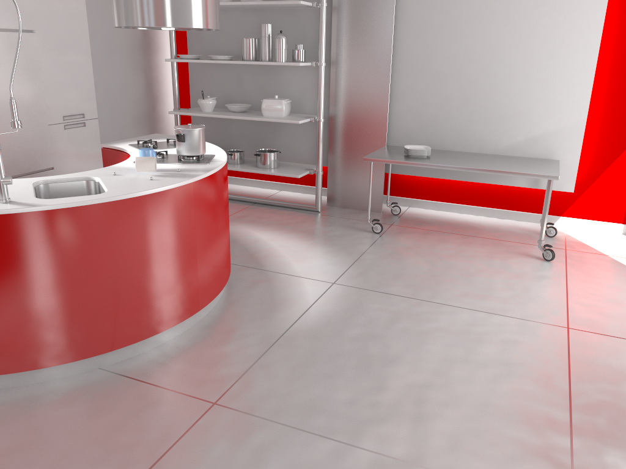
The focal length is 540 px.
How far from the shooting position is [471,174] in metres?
5.07

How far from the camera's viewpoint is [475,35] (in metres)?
4.71

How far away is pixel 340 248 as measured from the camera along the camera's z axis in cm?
447

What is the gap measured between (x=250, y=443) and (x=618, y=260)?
347 centimetres

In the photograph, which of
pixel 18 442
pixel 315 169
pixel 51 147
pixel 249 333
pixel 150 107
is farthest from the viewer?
pixel 150 107

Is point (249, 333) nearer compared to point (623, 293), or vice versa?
point (249, 333)

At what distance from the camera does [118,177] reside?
2.89 m

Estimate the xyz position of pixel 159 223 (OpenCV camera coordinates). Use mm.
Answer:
(-776, -57, 2737)

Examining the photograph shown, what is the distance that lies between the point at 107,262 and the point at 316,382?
1162mm

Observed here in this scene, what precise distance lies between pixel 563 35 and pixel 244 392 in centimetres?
386

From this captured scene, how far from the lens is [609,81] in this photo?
15.3ft

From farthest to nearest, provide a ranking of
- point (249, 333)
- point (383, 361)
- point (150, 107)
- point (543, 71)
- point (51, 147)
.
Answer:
point (150, 107) > point (51, 147) > point (543, 71) > point (249, 333) > point (383, 361)

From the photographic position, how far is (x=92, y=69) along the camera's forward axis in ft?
17.1

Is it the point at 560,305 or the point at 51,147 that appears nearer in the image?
the point at 560,305

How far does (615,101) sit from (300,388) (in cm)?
389

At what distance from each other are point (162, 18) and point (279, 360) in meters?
2.02

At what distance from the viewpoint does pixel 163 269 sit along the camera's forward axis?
2821mm

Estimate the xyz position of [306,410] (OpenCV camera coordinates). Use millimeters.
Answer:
(-29, 796, 2446)

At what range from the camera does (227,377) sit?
2684 millimetres

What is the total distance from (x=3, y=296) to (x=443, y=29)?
13.3ft

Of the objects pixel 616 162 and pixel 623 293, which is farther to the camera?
pixel 616 162

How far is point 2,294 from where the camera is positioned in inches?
94.0

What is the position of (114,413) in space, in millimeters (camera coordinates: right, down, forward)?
(-882, 793, 2403)
